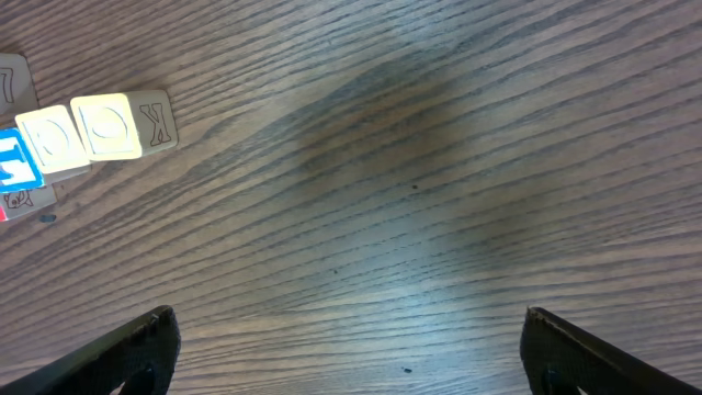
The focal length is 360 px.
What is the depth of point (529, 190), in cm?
17.7
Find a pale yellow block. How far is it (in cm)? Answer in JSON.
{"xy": [18, 94], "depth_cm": 18.8}
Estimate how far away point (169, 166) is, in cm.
19.9
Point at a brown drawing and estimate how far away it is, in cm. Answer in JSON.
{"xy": [151, 110], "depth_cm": 17.3}
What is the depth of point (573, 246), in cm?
18.4
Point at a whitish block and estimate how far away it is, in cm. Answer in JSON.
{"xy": [125, 122], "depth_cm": 16.1}
